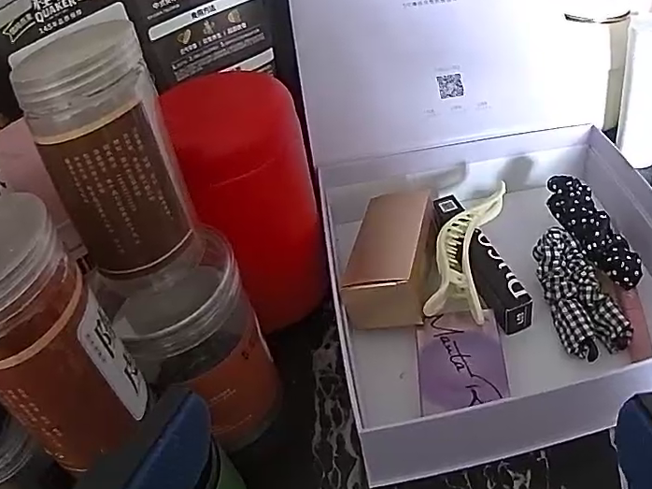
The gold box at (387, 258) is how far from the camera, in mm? 351 mm
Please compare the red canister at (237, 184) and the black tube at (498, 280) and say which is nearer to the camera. the red canister
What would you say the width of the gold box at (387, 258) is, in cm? 5.3 cm
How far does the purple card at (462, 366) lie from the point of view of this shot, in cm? 32.2 cm
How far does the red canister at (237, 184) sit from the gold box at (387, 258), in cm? 10.4 cm
